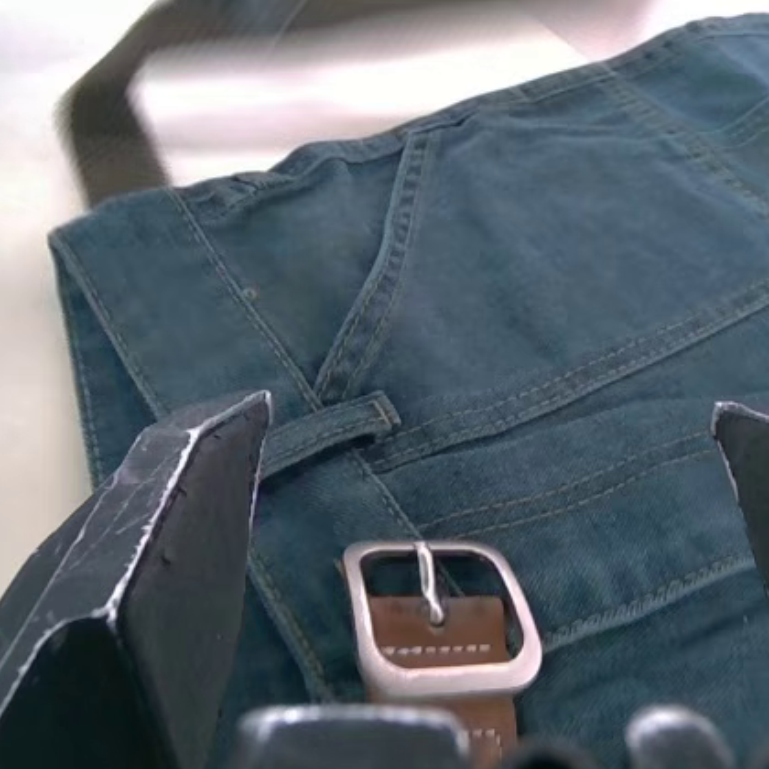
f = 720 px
To grasp the buckle @ (480,680), what opening width is needed, in metres? Just the number.
0.040
Find the depth of the buckle @ (480,680). Use metres. Just the number.
0.147
